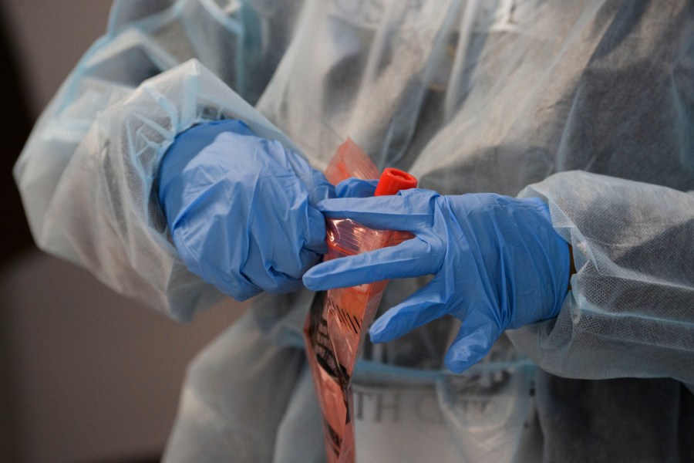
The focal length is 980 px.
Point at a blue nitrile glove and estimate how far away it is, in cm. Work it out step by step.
Location: (463, 264)
Edge pixels: (311, 268), (567, 280)
Size in the image = √((567 - 311)² + (280 - 268)²) = 256 px
Real size ≈ 18.0 cm
Distance = focal length · real size / size in the image = 980 · 18.0 / 256 = 68.9 cm
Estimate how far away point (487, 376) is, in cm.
82.9
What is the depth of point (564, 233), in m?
0.704
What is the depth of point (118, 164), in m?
0.763
